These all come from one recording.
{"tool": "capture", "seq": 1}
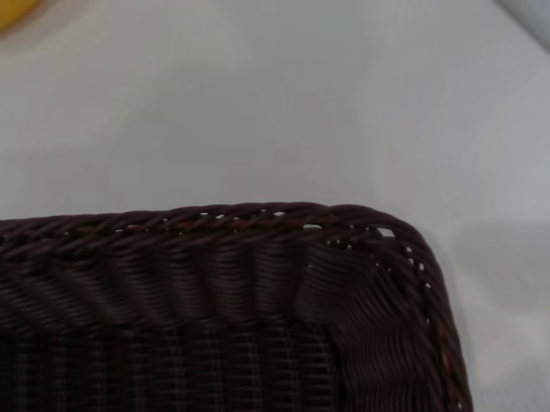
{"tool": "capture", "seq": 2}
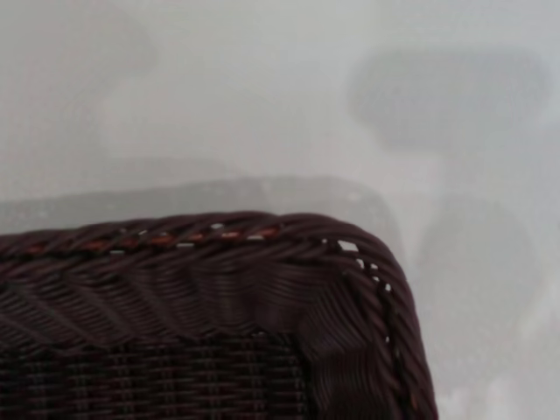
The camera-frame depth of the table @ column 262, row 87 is 12 inches.
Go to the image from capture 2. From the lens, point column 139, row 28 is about 12 inches away.
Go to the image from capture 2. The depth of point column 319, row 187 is 11 inches.
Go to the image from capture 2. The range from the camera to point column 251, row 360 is 11 inches.
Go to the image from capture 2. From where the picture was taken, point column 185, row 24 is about 12 inches away.
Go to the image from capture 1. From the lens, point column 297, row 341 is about 12 inches away.
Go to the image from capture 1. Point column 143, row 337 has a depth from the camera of 12 inches.
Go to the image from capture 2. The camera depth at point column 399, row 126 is 11 inches.
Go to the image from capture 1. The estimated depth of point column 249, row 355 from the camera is 12 inches.
